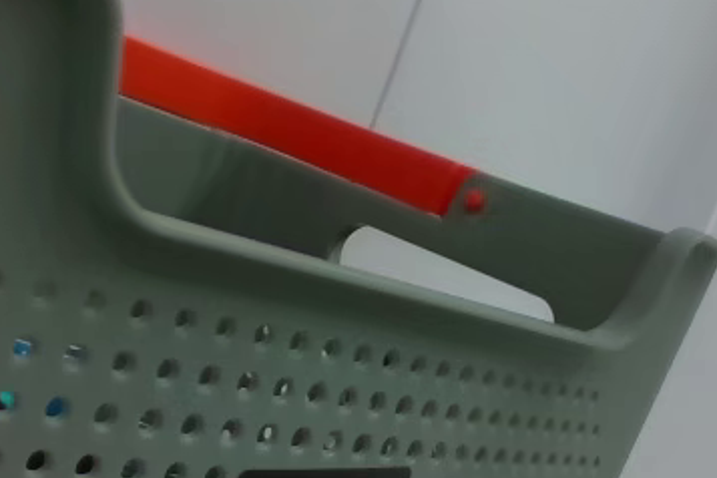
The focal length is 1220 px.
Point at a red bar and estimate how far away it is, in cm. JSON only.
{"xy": [298, 127], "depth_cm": 53.0}
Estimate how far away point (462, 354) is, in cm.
28.8
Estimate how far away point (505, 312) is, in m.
0.292
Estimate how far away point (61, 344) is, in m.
0.210
